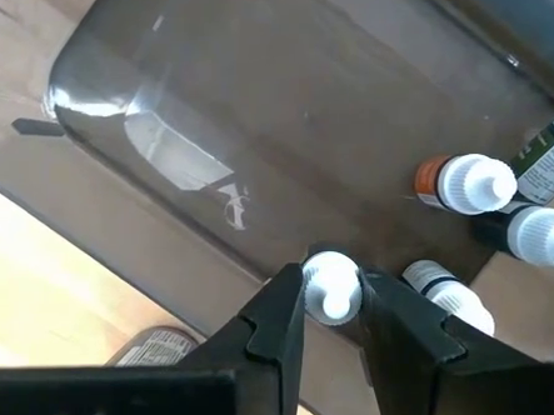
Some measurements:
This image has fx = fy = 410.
Q1. What depth would a depth sensor at the camera report for the grey tray at 201,96? Reply in plain English.
A1. Close to 15.1 centimeters.

Q2. What depth would a depth sensor at the camera report for the spot at 228,221? Reply in plain English.
A2. Close to 15.5 centimeters.

Q3. What depth would a depth sensor at the camera report for the spot at 171,133? Reply in plain English.
A3. Close to 15.3 centimeters.

Q4. What depth would a depth sensor at the camera report for the spot at 307,145? Reply in plain English.
A4. Close to 15.1 centimeters.

Q5. What depth would a depth sensor at the camera report for the spot at 169,98? Reply in plain English.
A5. Close to 15.2 centimeters.

